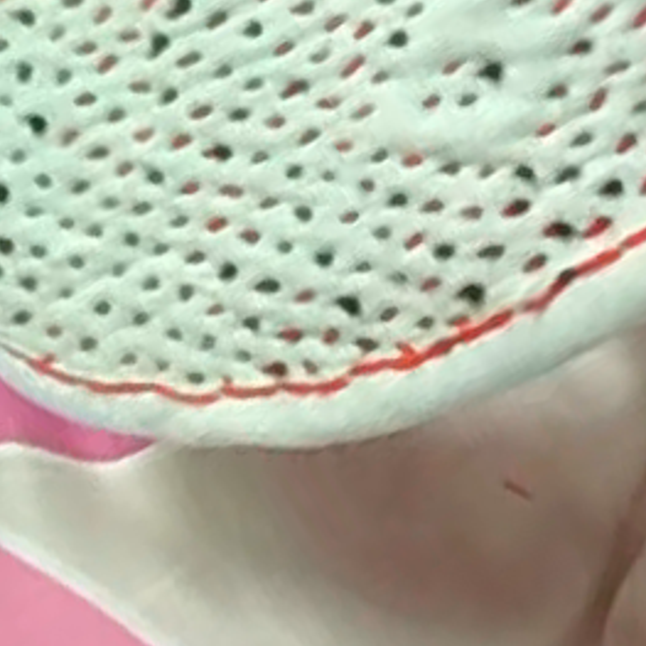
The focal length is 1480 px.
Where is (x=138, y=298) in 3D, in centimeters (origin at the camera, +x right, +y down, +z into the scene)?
(-2.0, -0.3, 15.9)

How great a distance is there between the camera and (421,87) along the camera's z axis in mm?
142

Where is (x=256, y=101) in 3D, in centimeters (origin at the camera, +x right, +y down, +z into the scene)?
(-0.7, -2.2, 14.8)

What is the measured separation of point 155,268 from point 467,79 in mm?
40

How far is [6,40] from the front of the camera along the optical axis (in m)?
0.159

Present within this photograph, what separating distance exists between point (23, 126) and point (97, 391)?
1.19 inches

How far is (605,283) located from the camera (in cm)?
14.0

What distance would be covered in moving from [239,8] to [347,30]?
12 mm

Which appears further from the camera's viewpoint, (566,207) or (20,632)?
(20,632)

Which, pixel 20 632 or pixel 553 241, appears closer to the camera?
pixel 553 241

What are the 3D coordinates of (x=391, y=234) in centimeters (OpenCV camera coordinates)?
(0.7, -0.9, 14.6)

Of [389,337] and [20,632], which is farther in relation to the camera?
[20,632]

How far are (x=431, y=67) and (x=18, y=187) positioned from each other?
49 millimetres

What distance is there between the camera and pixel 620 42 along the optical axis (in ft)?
0.454

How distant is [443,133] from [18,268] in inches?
2.02

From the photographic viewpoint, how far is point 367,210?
0.146 m

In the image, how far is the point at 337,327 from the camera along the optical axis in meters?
0.151

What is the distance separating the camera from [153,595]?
0.217 meters

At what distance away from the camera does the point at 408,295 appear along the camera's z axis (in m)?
0.148

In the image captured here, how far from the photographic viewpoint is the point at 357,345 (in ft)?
0.497
